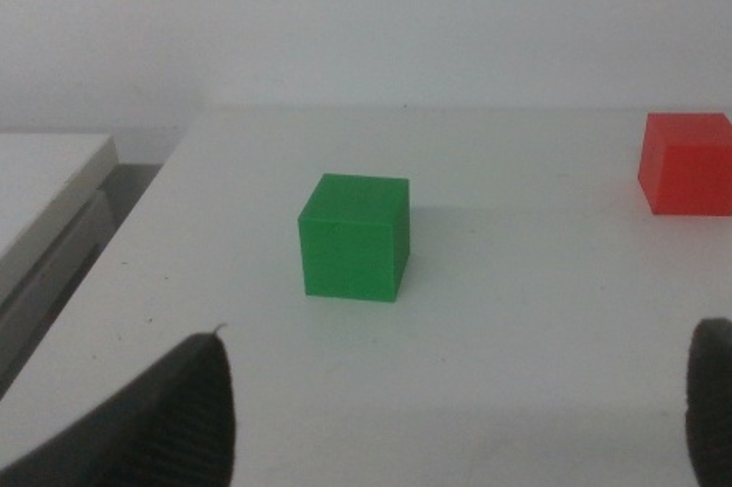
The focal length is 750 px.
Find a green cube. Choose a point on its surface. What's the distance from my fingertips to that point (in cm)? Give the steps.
Where the fingertips would meet: at (466, 373), depth ≈ 11.9 cm
Green cube: at (356, 213), depth ≈ 38.7 cm
Ahead = object depth − fingertip depth = 38.7 − 11.9 = 26.8 cm
Right of the fingertips ≈ -4.9 cm
Down from the fingertips ≈ -1.8 cm
Straight-line distance = √(ahead² + right² + down²) = √(26.8² + (-4.9)² + (-1.8)²) = 27.3 cm
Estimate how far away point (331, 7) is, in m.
0.591
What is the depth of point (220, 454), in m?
0.112
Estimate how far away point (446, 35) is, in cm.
60.4
